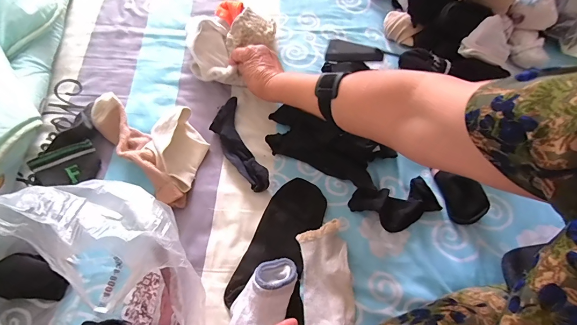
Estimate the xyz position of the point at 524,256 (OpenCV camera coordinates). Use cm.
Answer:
(29.3, 11.7, 39.8)

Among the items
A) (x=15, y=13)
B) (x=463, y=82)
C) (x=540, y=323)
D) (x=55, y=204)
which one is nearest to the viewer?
(x=540, y=323)

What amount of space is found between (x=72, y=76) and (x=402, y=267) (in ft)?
2.07

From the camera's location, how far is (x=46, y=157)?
0.46 meters

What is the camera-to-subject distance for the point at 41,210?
31.9 centimetres

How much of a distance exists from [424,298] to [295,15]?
0.54m

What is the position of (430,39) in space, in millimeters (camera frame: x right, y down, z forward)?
(250, -216, 564)

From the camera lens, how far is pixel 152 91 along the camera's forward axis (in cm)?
56.7

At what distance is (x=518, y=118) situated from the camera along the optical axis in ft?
0.70

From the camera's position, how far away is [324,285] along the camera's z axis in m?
0.42

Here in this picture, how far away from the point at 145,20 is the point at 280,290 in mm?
563

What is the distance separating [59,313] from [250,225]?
26.5cm

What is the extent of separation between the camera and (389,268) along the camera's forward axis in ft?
1.43

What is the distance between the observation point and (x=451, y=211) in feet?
1.50

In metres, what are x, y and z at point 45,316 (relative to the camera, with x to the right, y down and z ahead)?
(-0.315, 0.199, 0.415)

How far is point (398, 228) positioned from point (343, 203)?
0.276ft

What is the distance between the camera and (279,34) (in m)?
0.61

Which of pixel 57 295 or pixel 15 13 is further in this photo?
pixel 15 13

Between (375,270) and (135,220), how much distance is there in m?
0.31

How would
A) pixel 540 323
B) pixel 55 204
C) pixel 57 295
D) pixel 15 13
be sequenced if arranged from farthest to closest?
1. pixel 15 13
2. pixel 57 295
3. pixel 55 204
4. pixel 540 323

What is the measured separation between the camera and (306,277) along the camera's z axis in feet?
1.38

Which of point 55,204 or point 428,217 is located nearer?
point 55,204
